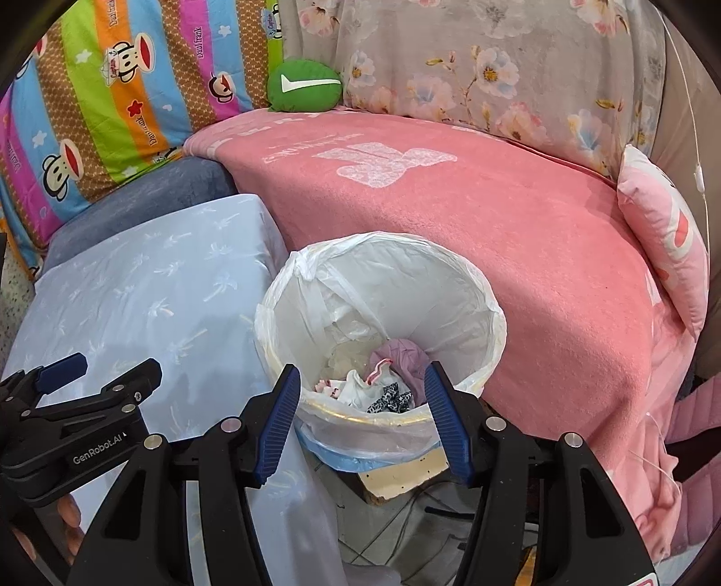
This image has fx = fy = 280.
<question>Depth estimate for the white plastic liner at (406, 280), please.
A: 0.811 metres
B: 0.383 metres</question>
<answer>B</answer>
<question>Depth estimate for pixel (552, 333), please.
A: 0.149 metres
B: 0.260 metres
C: 0.086 metres</question>
<answer>B</answer>
<question>Depth estimate for pixel (371, 355), please.
A: 1.711 metres
B: 3.358 metres
C: 0.872 metres
D: 0.444 metres</question>
<answer>D</answer>
<question>Depth estimate for pixel (252, 181), please.
A: 0.591 metres
B: 0.890 metres
C: 0.392 metres</question>
<answer>A</answer>
<question>Depth estimate for pixel (507, 315), please.
A: 2.821 metres
B: 0.298 metres
C: 0.630 metres
D: 1.333 metres</question>
<answer>B</answer>
